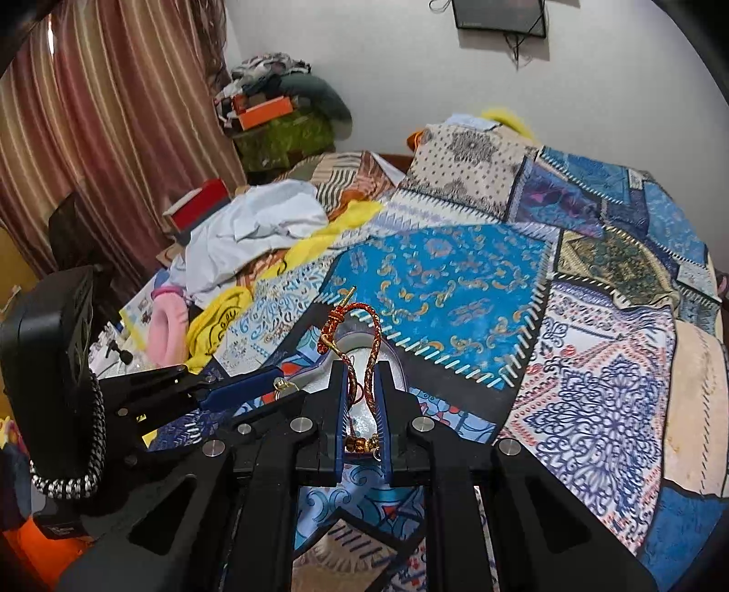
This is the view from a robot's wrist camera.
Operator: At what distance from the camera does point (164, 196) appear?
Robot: 52.1 in
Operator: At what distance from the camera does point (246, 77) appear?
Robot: 45.1 in
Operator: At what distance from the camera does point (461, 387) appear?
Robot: 8.4 in
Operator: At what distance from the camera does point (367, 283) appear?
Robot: 11.2 in
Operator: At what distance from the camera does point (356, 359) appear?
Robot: 8.8 in
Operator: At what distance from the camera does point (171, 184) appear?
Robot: 52.3 in
